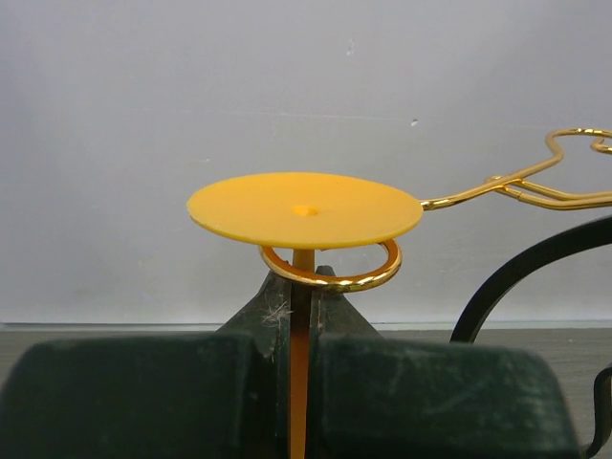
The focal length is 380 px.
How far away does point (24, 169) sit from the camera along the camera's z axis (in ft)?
1.120

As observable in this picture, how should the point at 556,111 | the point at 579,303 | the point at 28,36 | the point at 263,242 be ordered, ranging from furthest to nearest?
the point at 579,303 > the point at 556,111 > the point at 28,36 > the point at 263,242

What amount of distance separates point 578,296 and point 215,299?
45.0 cm

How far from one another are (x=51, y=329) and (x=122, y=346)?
464 mm

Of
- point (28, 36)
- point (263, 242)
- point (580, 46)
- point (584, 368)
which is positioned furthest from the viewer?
point (584, 368)

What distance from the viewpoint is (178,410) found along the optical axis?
30mm

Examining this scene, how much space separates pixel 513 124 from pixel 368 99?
14.4 cm

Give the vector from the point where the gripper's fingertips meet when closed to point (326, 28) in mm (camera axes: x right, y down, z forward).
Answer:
(19, -183, 154)

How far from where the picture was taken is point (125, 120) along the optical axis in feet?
1.074

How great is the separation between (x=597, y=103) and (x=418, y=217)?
1.176 feet

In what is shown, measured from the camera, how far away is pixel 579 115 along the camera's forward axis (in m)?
0.354

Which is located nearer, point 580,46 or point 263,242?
point 263,242

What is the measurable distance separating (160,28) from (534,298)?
500 millimetres

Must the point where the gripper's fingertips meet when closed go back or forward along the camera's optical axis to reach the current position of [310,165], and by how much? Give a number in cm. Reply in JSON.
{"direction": "forward", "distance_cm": 21.0}

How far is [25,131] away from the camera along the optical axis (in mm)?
325

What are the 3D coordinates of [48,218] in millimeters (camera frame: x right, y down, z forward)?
(-255, -13, 367)

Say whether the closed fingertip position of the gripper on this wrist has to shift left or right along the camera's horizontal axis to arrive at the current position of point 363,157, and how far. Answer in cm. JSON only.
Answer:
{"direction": "right", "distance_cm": 5.8}

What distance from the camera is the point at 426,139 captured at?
0.356 m

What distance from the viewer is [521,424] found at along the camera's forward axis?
30 mm

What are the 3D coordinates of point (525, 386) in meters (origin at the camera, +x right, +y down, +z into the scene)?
(0.019, 0.013, 0.031)

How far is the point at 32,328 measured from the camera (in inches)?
15.94

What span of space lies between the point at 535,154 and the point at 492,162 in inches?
1.69

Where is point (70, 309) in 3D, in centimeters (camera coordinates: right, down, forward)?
(-26.7, 8.8, 42.0)

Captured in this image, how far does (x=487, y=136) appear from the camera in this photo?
1.175ft

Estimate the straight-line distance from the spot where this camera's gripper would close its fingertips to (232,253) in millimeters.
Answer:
264

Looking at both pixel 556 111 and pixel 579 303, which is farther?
pixel 579 303

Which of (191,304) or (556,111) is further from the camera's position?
(191,304)
